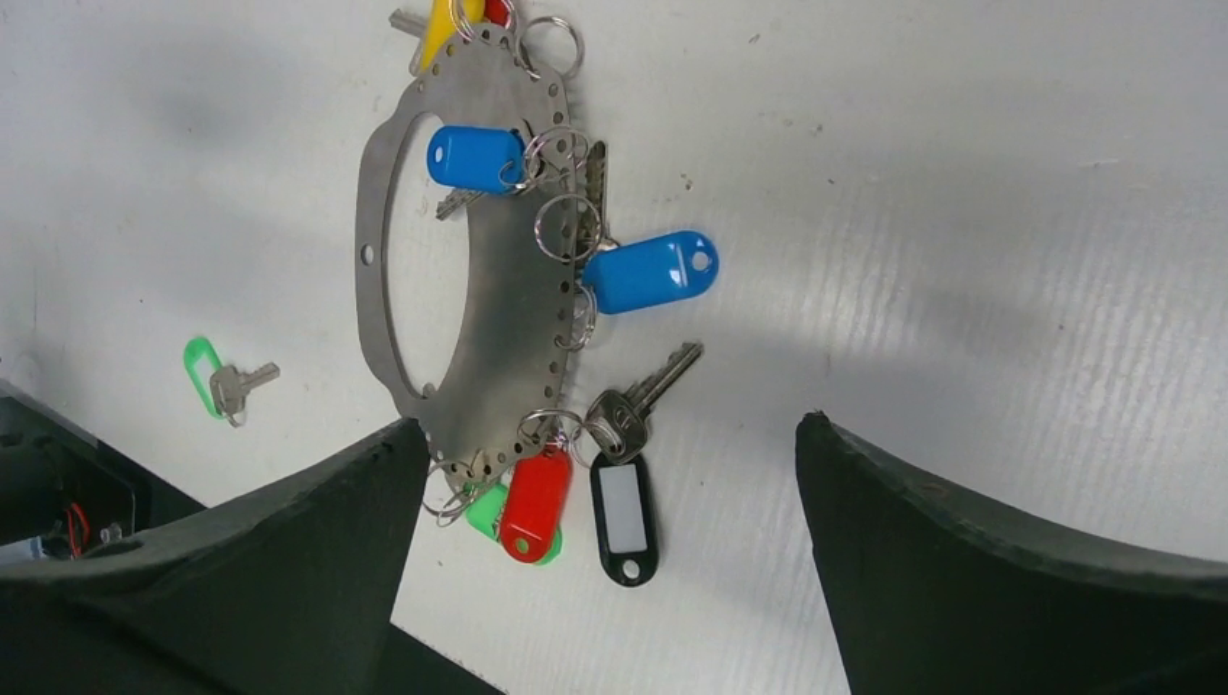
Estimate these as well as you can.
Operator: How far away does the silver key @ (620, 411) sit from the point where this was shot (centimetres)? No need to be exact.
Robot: about 22 cm
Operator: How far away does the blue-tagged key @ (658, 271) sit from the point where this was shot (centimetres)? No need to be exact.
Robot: about 21 cm
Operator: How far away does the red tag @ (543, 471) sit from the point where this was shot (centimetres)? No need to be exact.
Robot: about 23 cm
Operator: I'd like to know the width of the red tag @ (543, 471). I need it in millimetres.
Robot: about 22 mm
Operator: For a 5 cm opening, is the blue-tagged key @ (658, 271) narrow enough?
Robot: yes
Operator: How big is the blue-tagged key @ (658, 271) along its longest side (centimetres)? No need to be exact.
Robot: about 4 cm
